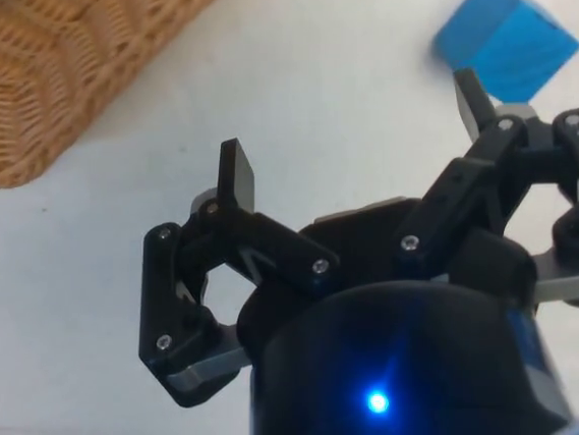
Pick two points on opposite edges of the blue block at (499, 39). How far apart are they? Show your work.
Actual size ≈ 6.7 cm
Endpoints: (458, 7), (548, 79)
Size in pixels = √((548 − 458)² + (79 − 7)²) = 115 px
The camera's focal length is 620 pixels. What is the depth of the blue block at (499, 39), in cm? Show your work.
Depth = focal length × actual size ÷ size in pixels = 620 × 6.7 ÷ 115 = 36.1 cm
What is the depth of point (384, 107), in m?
0.411
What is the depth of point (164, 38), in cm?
30.8
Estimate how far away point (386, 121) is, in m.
0.419
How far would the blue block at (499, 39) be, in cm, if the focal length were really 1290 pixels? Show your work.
Depth = focal length × actual size ÷ size in pixels = 1290 × 6.7 ÷ 115 = 75.2 cm
